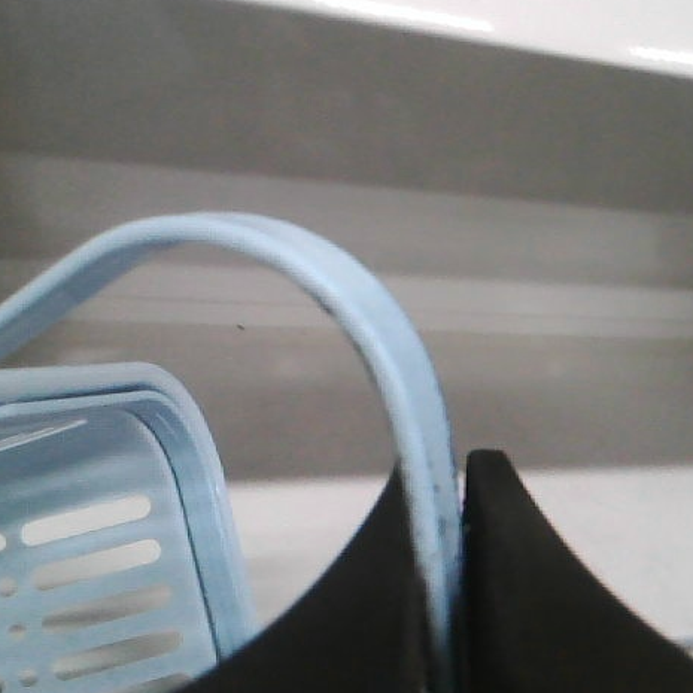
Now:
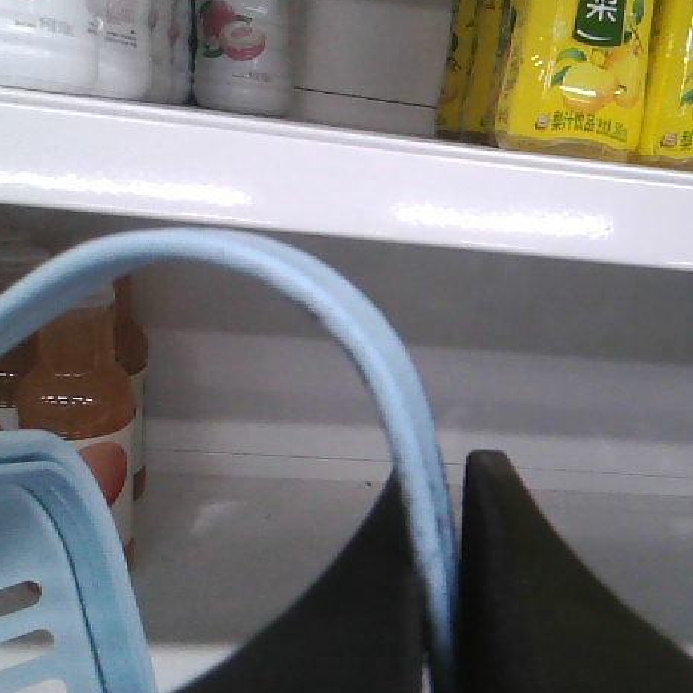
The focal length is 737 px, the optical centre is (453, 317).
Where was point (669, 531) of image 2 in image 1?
[540, 370]
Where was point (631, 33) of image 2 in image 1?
out of view
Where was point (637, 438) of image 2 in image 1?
[511, 283]
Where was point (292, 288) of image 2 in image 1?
moved
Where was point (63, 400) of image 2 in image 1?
out of view
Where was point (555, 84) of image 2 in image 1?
out of view
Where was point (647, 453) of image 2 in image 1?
[521, 297]
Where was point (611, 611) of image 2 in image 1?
on the gripper
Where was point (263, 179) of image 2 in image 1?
out of view
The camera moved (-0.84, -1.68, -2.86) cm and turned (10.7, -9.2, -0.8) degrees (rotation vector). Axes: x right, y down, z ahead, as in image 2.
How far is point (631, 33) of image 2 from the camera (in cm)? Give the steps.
In image 1: out of view, so can't triangulate
Depth by eye ≈ 30.9 cm
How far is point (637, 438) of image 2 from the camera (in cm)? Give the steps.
In image 1: (511, 283)
Lens distortion: small
Without the rotation = (511, 283) rotated by (-10.7, 9.2, 0.8) degrees = (634, 424)
Shift in y = 424 - 438 = -14 px
Pixels from centre = 424 - 317 = 107 px
Depth = (focal length · move down - pixels from centre · move ahead) / shift = (737 · (-1.68) - 107 · (-2.86)) / (-14) = (-1238.16 - (-306.02)) / (-14) = -932.14 / (-14) = 66.6 cm
